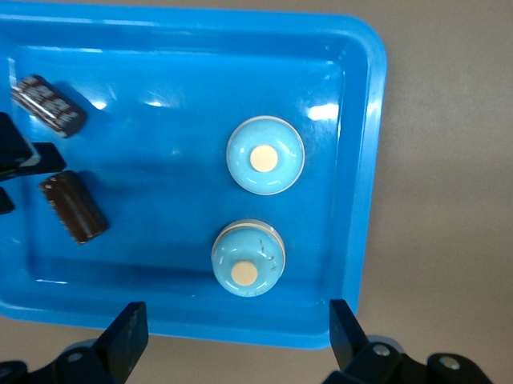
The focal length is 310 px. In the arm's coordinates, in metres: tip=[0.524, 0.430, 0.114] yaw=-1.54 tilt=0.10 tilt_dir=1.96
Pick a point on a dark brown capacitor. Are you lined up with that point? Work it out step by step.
Dark brown capacitor: pixel (65, 191)
Going straight down, the gripper lands at: (253, 254)
Offset right in the image: about -0.162 m
Offset up in the image: about 0.047 m
Image right, in the arm's axes = (cos(yaw), sin(yaw)) = (cos(-1.54), sin(-1.54)) = (0.031, -1.000)
Image up, in the arm's axes = (-sin(yaw), cos(yaw)) = (1.000, 0.031)
Move = offset right * image right + offset up * image up = -0.162 * (0.031, -1.000) + 0.047 * (1.000, 0.031) = (0.042, 0.163) m
Target = tip + move = (0.524, 0.430) + (0.042, 0.163) = (0.566, 0.593) m
Length of the move = sqrt(0.042^2 + 0.163^2) = 0.168 m
Lined up (within 0.02 m)? 0.168 >= 0.02, so no
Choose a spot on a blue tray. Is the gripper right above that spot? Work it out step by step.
Blue tray: pixel (166, 80)
Going straight down, the gripper lands at: (253, 254)
Offset right in the image: about -0.076 m
Offset up in the image: about 0.139 m
Image right, in the arm's axes = (cos(yaw), sin(yaw)) = (cos(-1.54), sin(-1.54)) = (0.031, -1.000)
Image up, in the arm's axes = (-sin(yaw), cos(yaw)) = (1.000, 0.031)
Move = offset right * image right + offset up * image up = -0.076 * (0.031, -1.000) + 0.139 * (1.000, 0.031) = (0.137, 0.080) m
Target = tip + move = (0.524, 0.430) + (0.137, 0.080) = (0.661, 0.510) m
Length of the move = sqrt(0.137^2 + 0.080^2) = 0.159 m
Lined up (within 0.02 m)? 0.159 >= 0.02, so no
